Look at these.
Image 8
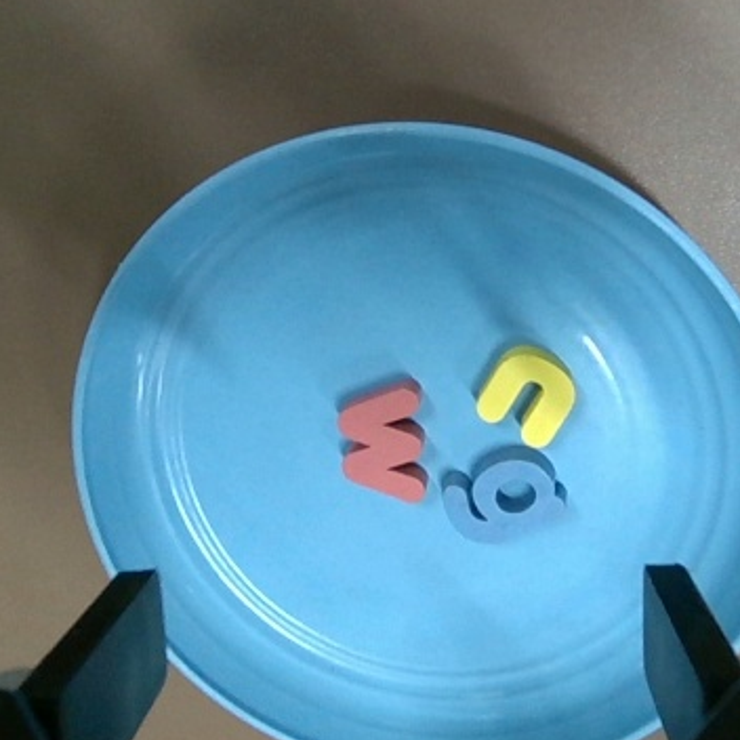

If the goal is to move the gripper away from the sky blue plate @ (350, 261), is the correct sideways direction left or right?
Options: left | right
right
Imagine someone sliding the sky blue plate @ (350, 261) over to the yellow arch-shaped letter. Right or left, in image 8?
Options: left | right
right
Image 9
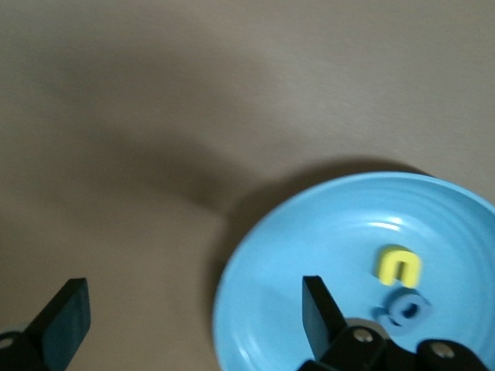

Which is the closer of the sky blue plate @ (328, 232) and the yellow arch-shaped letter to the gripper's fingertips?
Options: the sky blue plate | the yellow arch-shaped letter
the sky blue plate
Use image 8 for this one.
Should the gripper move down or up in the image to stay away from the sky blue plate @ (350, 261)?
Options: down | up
down
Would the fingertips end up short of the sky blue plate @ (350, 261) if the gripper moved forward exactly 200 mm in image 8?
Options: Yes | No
No
